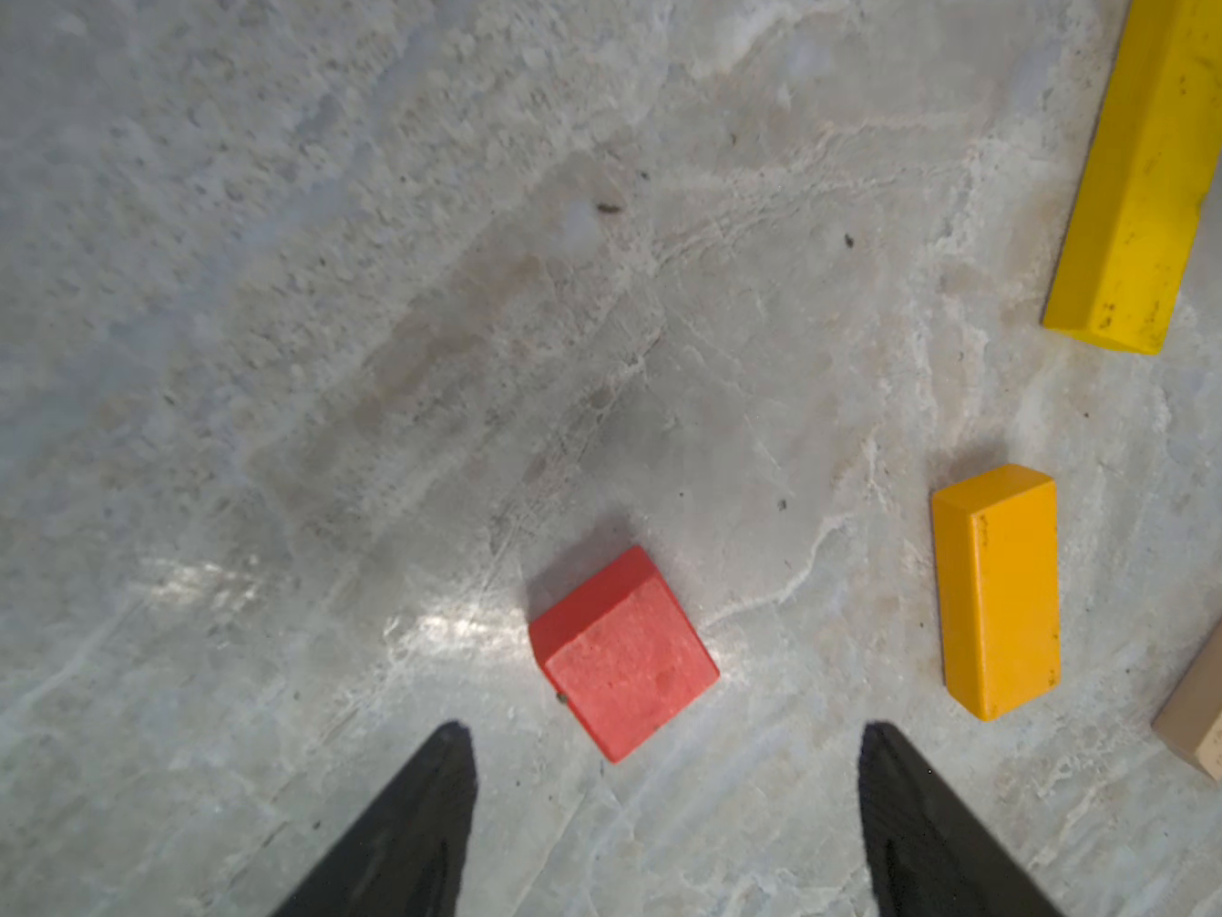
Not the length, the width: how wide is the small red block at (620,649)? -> 2.8 centimeters
